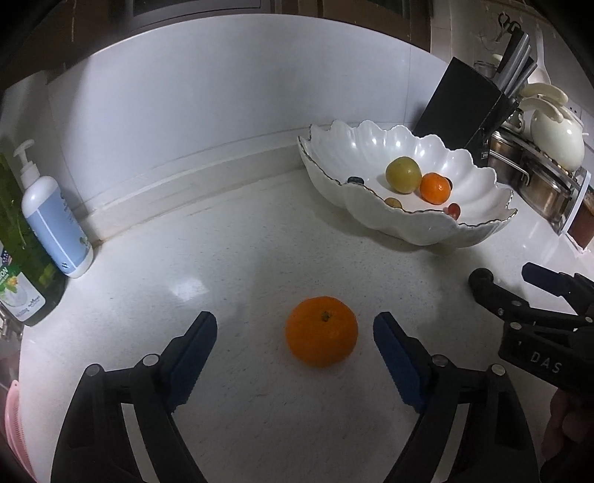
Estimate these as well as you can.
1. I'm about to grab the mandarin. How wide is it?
0.045 metres
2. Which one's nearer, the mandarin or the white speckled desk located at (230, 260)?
The mandarin
